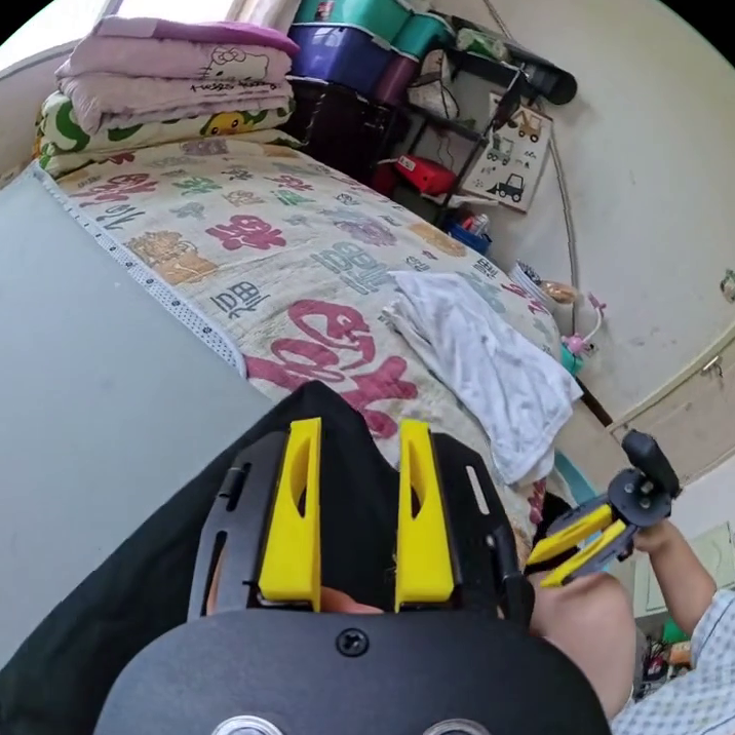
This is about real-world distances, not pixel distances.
- Determine the distance from the point at (x=477, y=320) to the point at (x=500, y=326).
- 0.116 m.
- Find the difference in distance from the camera, the point at (x=331, y=324) versus the point at (x=197, y=324).
- 0.104 m.
- Is the point at (x=279, y=411) farther from the camera than the point at (x=500, y=326)? Write 1 for yes and 0 for no.
- 0
- Can you tell me whether the point at (x=587, y=416) or the point at (x=477, y=320) is closer to the camera?
- The point at (x=477, y=320).
- I'd like the distance from the camera to the point at (x=378, y=314).
- 0.465 m.
